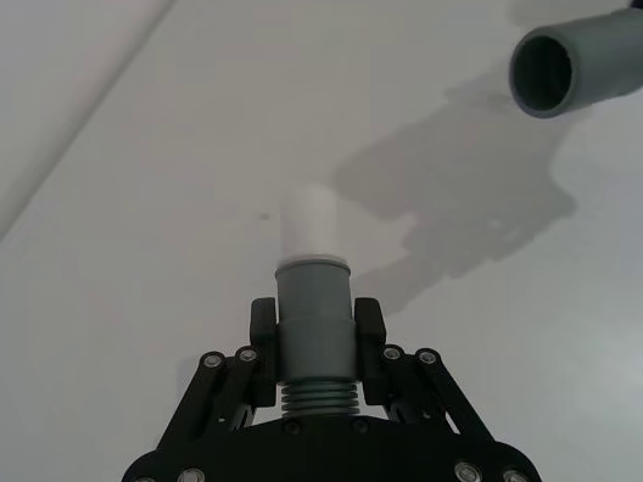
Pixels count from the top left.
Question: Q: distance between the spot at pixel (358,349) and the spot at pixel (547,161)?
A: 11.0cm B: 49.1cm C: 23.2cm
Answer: C: 23.2cm

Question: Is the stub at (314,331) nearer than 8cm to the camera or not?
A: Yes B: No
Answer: B: No

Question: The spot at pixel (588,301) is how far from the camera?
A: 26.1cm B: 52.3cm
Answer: A: 26.1cm

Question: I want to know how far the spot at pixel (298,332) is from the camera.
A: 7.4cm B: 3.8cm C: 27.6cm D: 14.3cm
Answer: D: 14.3cm

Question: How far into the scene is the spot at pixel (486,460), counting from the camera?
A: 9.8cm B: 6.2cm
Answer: A: 9.8cm

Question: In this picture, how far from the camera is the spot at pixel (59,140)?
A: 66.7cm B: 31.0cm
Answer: B: 31.0cm

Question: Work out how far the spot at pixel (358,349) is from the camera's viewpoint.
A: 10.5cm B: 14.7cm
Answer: B: 14.7cm

